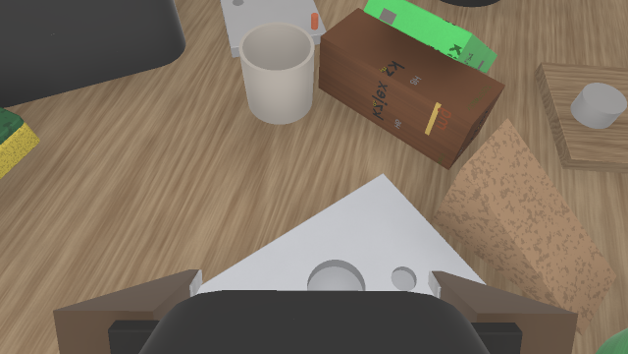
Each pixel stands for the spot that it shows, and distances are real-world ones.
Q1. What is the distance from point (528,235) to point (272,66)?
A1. 19.9 centimetres

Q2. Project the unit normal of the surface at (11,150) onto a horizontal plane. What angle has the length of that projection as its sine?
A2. 90 deg

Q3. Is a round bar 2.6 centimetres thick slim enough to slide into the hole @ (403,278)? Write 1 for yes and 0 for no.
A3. 0

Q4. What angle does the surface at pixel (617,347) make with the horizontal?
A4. 86 deg

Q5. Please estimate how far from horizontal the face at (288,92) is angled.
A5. 90 deg

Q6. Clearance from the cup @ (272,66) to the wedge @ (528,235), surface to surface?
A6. 11.2 centimetres

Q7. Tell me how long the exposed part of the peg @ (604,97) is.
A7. 1.5 centimetres

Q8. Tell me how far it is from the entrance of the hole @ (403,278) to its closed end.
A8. 0.5 centimetres

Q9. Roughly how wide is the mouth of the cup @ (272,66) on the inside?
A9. 4.3 centimetres

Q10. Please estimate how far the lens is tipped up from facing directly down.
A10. 33 deg

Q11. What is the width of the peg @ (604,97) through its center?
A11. 2.8 centimetres

